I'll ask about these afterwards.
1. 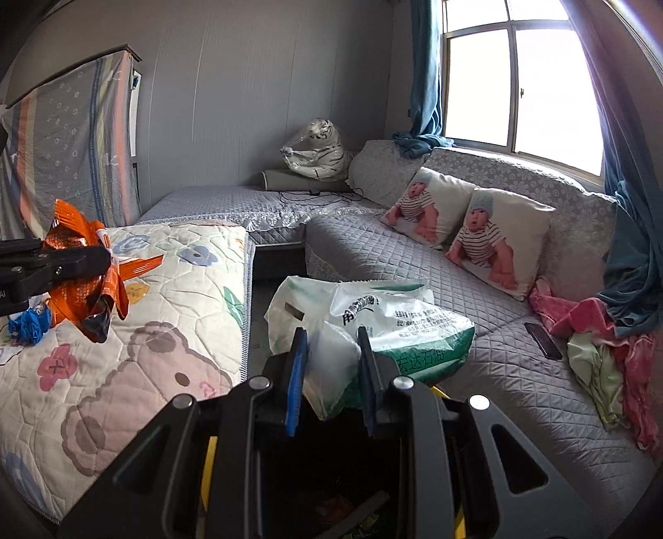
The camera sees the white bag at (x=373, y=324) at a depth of 0.119 m.
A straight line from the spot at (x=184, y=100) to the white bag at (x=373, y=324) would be 2.247 m long.
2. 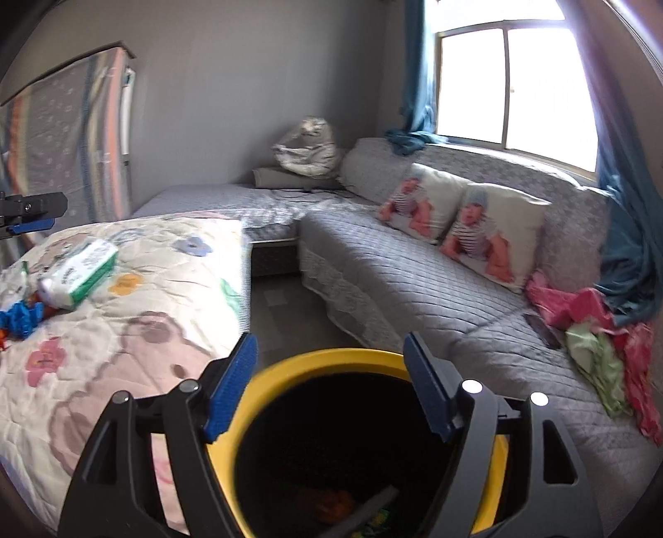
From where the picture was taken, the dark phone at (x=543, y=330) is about 0.488 m away.
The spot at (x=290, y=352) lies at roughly 0.945 m from the camera.
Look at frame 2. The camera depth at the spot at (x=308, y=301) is 1.263 m.
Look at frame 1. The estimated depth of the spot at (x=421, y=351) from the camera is 0.127 m.
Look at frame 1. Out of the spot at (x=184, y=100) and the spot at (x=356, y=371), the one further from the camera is the spot at (x=184, y=100).
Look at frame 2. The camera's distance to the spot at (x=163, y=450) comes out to 0.125 m.
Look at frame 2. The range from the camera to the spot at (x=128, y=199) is 1.309 m.
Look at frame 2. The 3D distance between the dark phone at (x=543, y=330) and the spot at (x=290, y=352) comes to 0.870 m.
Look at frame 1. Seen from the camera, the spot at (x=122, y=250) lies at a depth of 0.444 m.
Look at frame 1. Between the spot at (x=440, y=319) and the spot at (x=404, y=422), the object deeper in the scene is the spot at (x=440, y=319).
